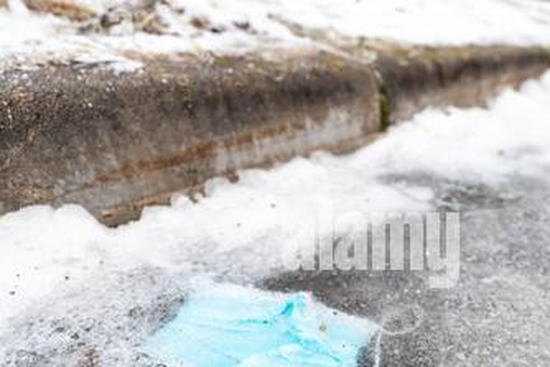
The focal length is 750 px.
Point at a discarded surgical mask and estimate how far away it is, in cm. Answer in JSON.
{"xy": [264, 343], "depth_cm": 56.3}
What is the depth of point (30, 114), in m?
0.622
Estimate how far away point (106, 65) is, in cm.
69.3
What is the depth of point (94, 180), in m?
0.666
